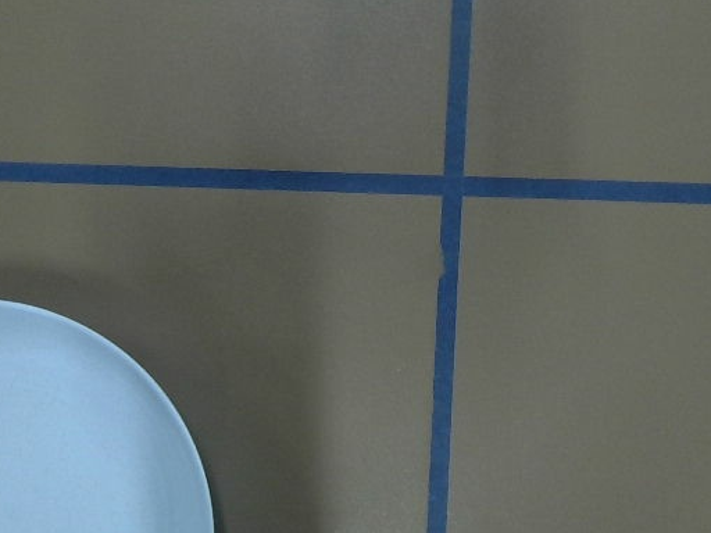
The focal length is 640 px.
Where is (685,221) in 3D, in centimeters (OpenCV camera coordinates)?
(16.3, -2.2, 32.0)

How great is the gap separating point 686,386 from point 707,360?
0.055 feet

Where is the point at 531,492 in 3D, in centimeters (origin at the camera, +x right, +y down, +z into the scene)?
(8.9, 11.5, 32.5)

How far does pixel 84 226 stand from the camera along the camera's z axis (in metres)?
0.329

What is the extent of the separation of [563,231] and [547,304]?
0.037 m

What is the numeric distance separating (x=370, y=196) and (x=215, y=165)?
0.080 m

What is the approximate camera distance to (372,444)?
0.327 meters

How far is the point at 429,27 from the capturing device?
0.321 m

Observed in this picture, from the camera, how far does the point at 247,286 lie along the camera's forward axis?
32.7 centimetres

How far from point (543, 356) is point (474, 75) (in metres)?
0.144

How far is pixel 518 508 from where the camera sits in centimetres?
32.6

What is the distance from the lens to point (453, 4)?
32.1cm

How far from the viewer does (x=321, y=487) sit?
328mm

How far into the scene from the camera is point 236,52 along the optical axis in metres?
0.324

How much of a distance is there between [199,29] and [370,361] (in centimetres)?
18.9

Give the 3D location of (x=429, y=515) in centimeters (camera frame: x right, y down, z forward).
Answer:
(3.8, 12.8, 32.7)

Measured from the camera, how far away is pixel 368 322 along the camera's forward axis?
1.068 feet

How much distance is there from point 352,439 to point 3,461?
0.595 feet
